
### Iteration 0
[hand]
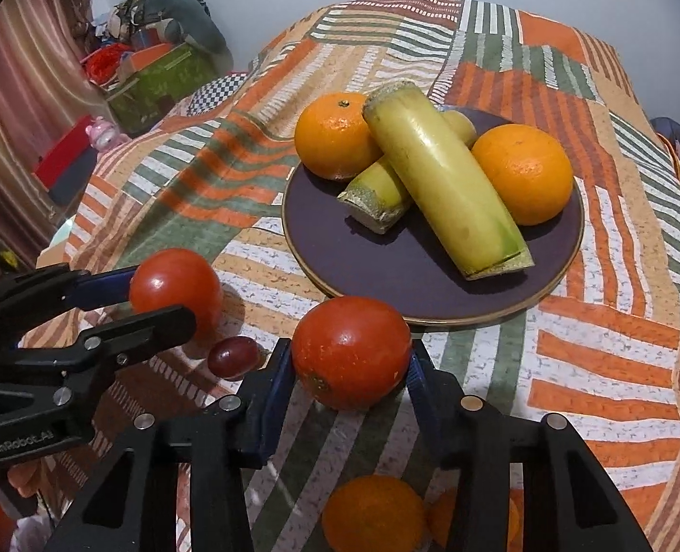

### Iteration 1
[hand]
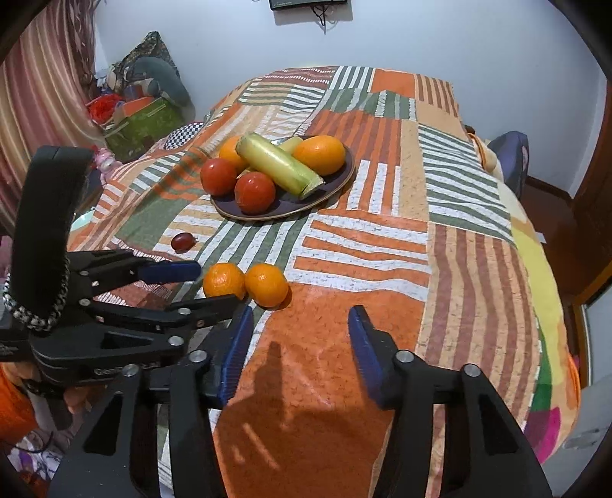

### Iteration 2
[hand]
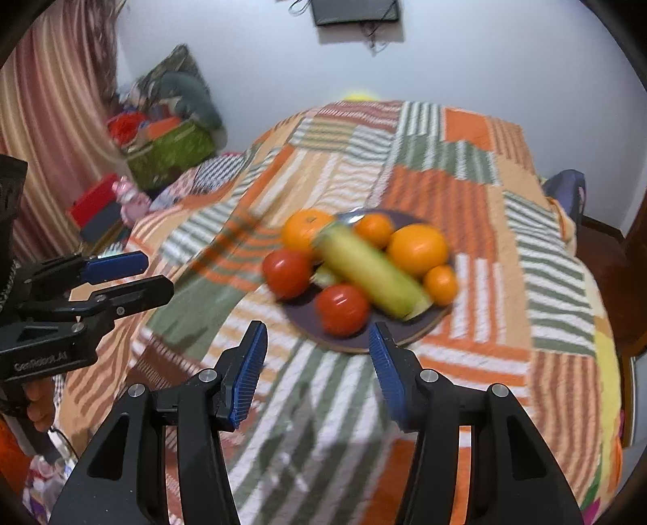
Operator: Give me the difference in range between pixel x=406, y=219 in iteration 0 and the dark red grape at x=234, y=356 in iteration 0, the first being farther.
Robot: 4.0 cm
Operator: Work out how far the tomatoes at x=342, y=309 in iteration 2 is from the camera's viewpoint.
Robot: 19.7 cm
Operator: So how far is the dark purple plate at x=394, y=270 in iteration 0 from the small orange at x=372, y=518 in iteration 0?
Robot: 11.6 cm
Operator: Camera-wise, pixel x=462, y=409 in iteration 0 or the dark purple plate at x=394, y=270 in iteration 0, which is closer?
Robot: pixel x=462, y=409 in iteration 0
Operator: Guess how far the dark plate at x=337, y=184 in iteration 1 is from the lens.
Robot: 25.4 cm
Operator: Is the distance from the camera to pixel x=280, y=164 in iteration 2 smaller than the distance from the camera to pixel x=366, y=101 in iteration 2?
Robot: yep
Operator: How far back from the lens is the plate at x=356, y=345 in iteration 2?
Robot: 20.1 cm
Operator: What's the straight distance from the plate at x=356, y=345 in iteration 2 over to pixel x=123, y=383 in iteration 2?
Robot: 26.9 cm
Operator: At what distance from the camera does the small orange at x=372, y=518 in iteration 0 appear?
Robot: 7.0 cm
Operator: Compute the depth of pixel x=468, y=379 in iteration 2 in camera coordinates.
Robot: 16.3 cm
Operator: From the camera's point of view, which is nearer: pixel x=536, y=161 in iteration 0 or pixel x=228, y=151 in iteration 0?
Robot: pixel x=536, y=161 in iteration 0
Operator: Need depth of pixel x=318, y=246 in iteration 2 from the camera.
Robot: 21.8 cm
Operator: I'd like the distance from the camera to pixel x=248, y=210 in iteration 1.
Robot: 24.9 cm
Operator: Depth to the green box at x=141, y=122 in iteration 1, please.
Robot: 106.0 cm
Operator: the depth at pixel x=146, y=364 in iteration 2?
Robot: 21.2 cm
